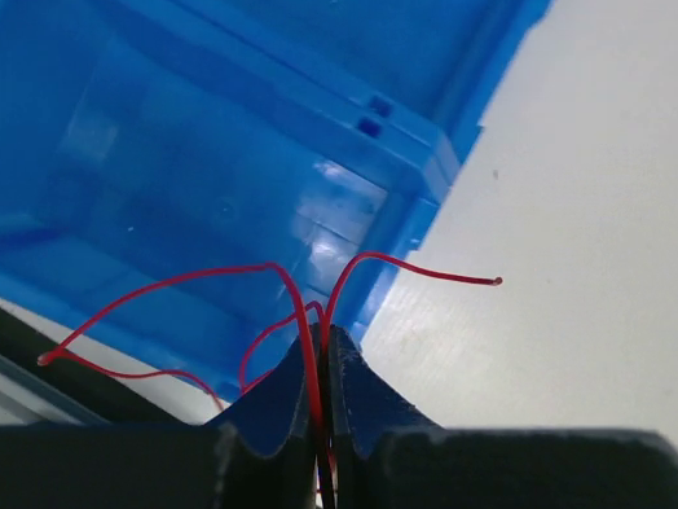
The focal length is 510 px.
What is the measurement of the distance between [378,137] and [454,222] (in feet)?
0.463

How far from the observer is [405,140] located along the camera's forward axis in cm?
23.5

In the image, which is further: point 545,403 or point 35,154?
point 545,403

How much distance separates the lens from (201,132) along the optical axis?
32.8 cm

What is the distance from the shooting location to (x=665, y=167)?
0.373 meters

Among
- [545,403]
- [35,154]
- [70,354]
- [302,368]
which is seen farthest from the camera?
[545,403]

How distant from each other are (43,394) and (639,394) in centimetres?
43.9

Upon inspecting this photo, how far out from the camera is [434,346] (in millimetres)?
365

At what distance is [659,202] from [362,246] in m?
0.224

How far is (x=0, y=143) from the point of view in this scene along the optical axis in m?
0.259

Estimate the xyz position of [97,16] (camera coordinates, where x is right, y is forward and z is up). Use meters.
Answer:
(-0.128, 0.270, 0.126)

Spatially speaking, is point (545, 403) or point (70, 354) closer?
point (70, 354)

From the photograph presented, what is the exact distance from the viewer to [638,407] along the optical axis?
1.288ft

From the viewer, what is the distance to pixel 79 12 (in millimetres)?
264

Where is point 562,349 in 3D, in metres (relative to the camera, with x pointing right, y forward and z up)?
(0.167, 0.378, -0.071)

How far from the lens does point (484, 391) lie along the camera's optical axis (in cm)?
37.4

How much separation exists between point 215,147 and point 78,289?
12.8cm

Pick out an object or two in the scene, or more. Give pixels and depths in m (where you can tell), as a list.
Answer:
- separate thin red wire (300, 312)
- blue bin (238, 127): 0.330 m
